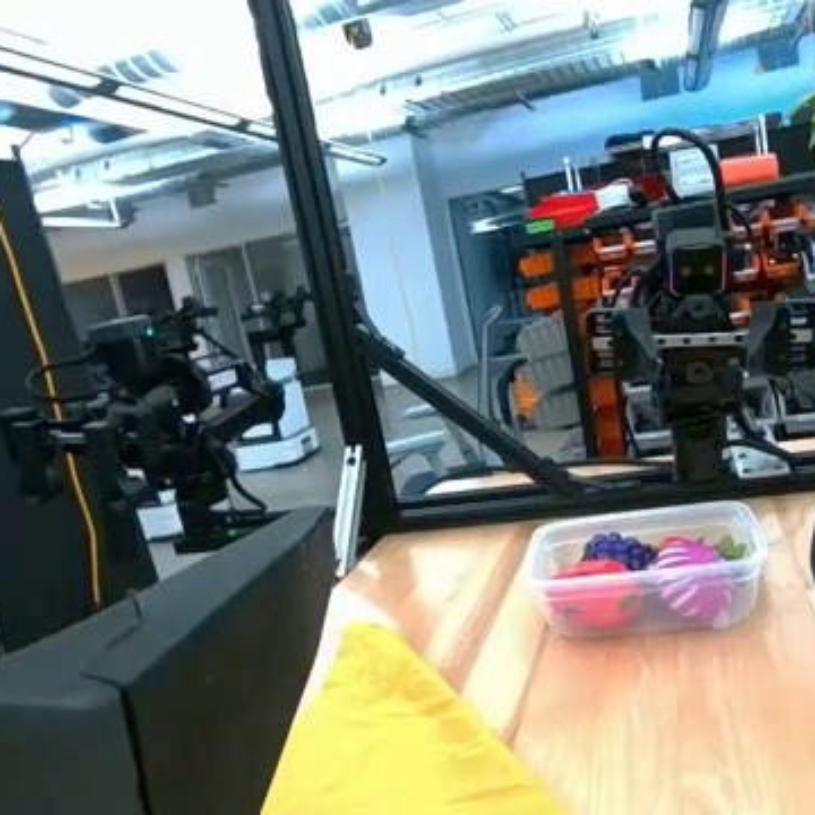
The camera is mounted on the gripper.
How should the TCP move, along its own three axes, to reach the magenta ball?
11.9cm right, then 22.8cm down, then 31.9cm forward.
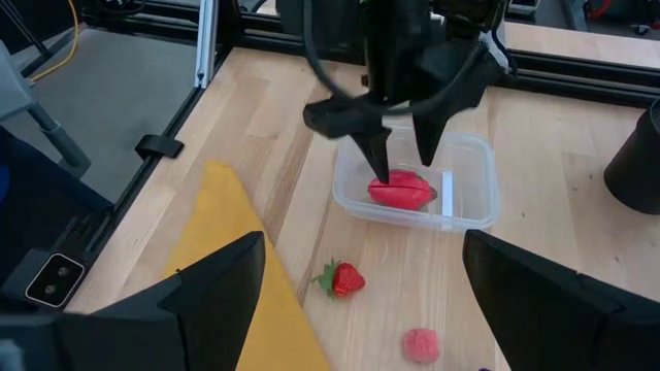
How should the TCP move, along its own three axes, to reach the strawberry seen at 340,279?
0.2cm left, then 13.9cm down, then 17.2cm forward.
